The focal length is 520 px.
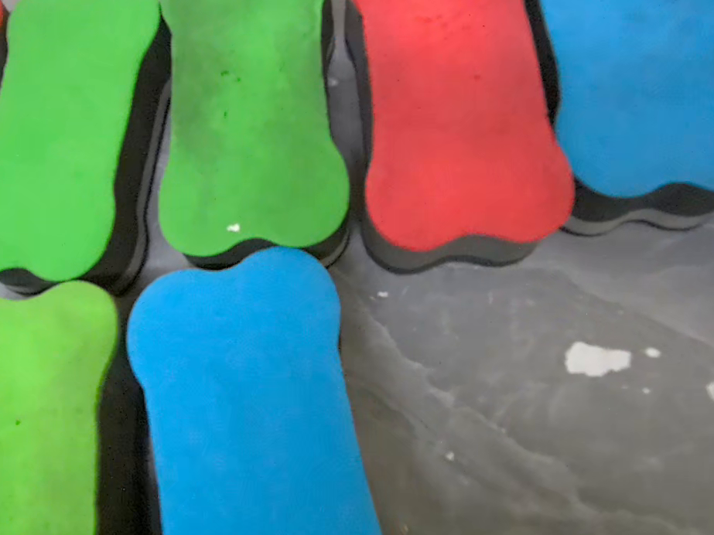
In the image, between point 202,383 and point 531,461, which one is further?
point 531,461

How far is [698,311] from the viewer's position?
11.9 cm

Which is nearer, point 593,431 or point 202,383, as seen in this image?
point 202,383

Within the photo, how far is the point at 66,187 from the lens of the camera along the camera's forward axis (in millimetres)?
101

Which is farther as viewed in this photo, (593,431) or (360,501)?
(593,431)

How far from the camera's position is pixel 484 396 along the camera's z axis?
0.112m

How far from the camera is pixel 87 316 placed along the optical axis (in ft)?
0.299

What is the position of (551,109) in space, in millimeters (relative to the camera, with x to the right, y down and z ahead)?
(38, -30, 114)

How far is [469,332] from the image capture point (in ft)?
0.378

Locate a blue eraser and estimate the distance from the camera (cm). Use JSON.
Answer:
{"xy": [259, 440], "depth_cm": 8.6}

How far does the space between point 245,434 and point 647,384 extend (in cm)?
8.1

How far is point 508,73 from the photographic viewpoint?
0.361 ft

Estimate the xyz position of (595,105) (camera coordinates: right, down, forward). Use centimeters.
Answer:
(4.5, -2.9, 11.0)

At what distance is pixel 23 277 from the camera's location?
3.90 inches

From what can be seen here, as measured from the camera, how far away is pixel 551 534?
105mm

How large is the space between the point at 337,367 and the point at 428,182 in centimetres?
3.7

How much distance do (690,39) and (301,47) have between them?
0.251 feet

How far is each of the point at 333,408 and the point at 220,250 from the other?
3.5 centimetres
